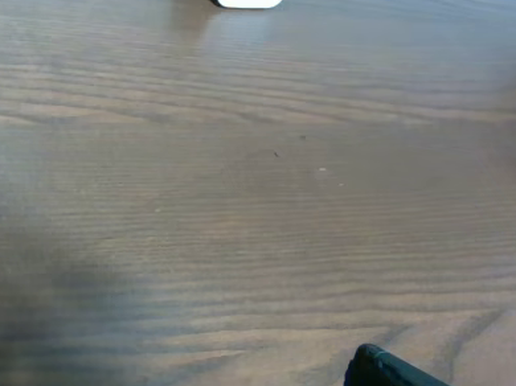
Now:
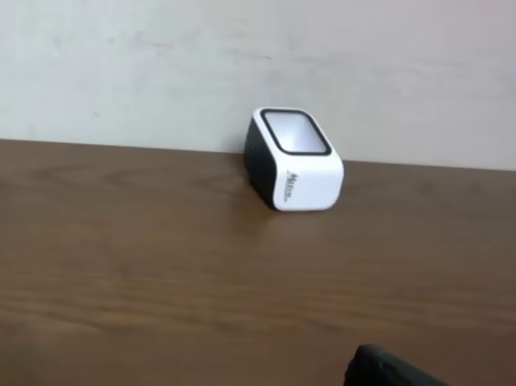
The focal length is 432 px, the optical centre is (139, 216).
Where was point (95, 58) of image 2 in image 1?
out of view
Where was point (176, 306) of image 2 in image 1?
[110, 98]
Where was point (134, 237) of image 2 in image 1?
[64, 29]
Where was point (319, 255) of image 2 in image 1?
[260, 53]
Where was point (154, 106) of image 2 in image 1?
out of view
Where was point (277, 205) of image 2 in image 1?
[221, 2]
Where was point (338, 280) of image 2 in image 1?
[275, 77]
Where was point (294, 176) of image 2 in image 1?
out of view
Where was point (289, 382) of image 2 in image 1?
[218, 167]
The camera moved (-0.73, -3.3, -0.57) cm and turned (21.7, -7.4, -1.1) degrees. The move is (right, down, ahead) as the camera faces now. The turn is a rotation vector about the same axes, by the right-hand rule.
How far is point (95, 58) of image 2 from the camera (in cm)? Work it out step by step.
Match in image 1: out of view, so can't triangulate
Estimated depth: about 53.8 cm
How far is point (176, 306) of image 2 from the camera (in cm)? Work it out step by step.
Match in image 1: (110, 98)
Lens distortion: small
Without the rotation = (110, 98) rotated by (-21.7, 7.4, 1.1) degrees = (167, 265)
Parallax in y = 265 - 306 = -41 px
Pixels from centre = 265 - 216 = 49 px
Depth = (focal length * move down - pixels from centre * move ahead) / parallax = (432 * (-3.3) - 49 * (-0.57)) / (-41) = (-1425.6 - (-27.93)) / (-41) = -1397.67 / (-41) = 34.1 cm
